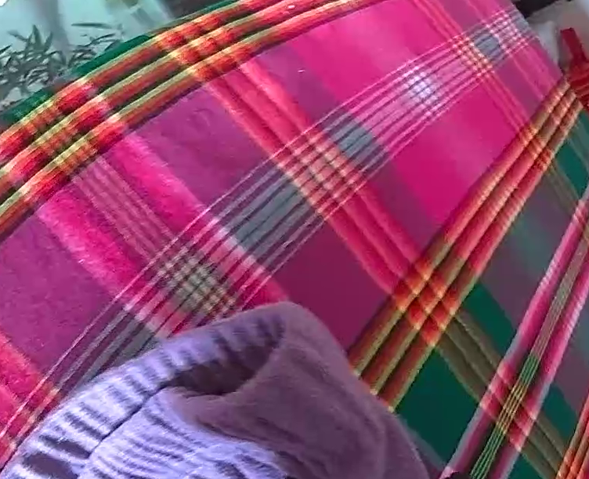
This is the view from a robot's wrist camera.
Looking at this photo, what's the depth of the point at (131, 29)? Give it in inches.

around 12.2 in

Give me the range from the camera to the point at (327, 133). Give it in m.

around 0.199 m

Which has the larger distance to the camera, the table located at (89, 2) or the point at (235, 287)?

the table located at (89, 2)

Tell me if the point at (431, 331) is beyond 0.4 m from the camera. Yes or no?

no

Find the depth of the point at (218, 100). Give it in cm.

around 18.0 cm

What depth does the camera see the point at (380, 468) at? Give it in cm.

around 10.1 cm

